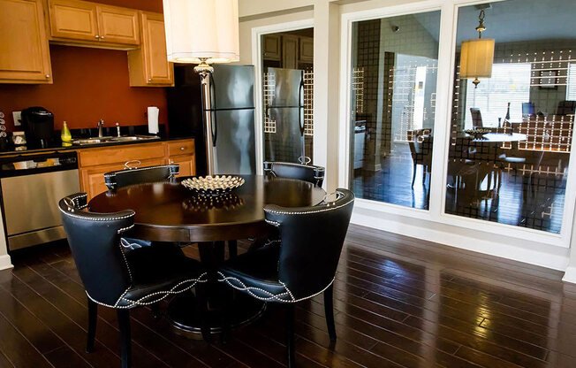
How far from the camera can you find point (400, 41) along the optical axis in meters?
4.02

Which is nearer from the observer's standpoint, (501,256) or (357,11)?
(501,256)

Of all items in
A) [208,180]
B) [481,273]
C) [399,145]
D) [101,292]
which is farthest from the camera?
[399,145]

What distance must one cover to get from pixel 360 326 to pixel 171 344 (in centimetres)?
109

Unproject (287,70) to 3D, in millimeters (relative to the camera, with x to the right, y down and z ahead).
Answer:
(-5, -1385, 5164)

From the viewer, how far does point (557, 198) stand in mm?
3312

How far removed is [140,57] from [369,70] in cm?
250

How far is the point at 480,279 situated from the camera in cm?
313

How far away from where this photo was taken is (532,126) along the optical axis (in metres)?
3.34

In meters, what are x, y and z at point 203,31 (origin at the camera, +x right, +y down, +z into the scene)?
(-0.42, -0.76, 2.11)

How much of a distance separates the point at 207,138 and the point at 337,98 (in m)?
1.52

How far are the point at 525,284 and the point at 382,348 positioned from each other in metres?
1.44

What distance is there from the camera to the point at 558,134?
10.6 ft

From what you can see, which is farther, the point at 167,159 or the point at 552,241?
the point at 167,159

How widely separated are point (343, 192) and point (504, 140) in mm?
1997

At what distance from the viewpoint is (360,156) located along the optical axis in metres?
4.54

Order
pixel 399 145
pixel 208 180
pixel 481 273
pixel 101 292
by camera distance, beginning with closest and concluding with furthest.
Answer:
pixel 101 292 → pixel 208 180 → pixel 481 273 → pixel 399 145

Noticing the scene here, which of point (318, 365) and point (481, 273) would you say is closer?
point (318, 365)

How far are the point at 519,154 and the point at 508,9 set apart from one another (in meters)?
1.16

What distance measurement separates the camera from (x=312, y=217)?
6.16 ft

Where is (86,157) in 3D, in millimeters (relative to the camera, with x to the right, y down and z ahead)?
(-1902, -254, 3986)

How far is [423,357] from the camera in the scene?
220 cm

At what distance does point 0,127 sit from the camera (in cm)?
375
